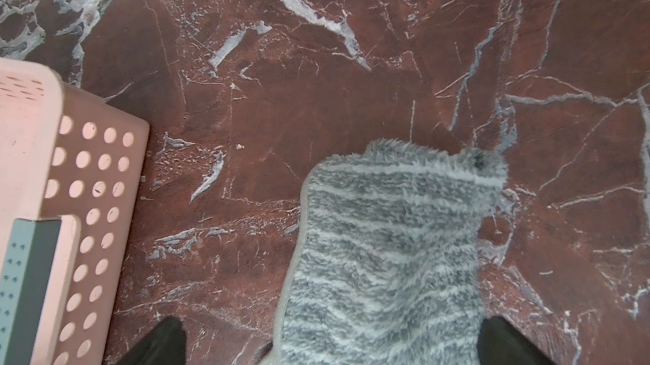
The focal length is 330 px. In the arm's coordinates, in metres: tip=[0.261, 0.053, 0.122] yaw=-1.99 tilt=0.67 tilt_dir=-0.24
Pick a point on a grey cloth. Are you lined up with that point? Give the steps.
Grey cloth: pixel (388, 264)
Where the gripper would land if lowered vertically: (352, 280)
Offset right in the image ≈ 0.018 m
Offset up in the image ≈ 0.011 m
Image right, in the arm's axes = (cos(yaw), sin(yaw)) = (cos(-1.99), sin(-1.99)) = (-0.407, -0.913)
Image up, in the arm's axes = (-sin(yaw), cos(yaw)) = (0.913, -0.407)
Move = offset right · image right + offset up · image up = 0.018 · (-0.407, -0.913) + 0.011 · (0.913, -0.407) = (0.003, -0.021) m
Goal = tip + move = (0.261, 0.053) + (0.003, -0.021) = (0.264, 0.032) m
Distance to move = √(0.003² + (-0.021)²) = 0.021 m
Lined up (within 0.02 m)? 0.021 ≥ 0.02, so no
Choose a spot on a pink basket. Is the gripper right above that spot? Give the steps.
Pink basket: pixel (92, 211)
Where the gripper would land if lowered vertically: (352, 280)
Offset right in the image ≈ -0.145 m
Offset up in the image ≈ 0.032 m
Image right, in the arm's axes = (cos(yaw), sin(yaw)) = (cos(-1.99), sin(-1.99)) = (-0.407, -0.913)
Image up, in the arm's axes = (-sin(yaw), cos(yaw)) = (0.913, -0.407)
Move = offset right · image right + offset up · image up = -0.145 · (-0.407, -0.913) + 0.032 · (0.913, -0.407) = (0.088, 0.119) m
Goal = tip + move = (0.261, 0.053) + (0.088, 0.119) = (0.349, 0.172) m
Distance to move = √(0.088² + 0.119²) = 0.148 m
Lined up (within 0.02 m)? 0.148 ≥ 0.02, so no
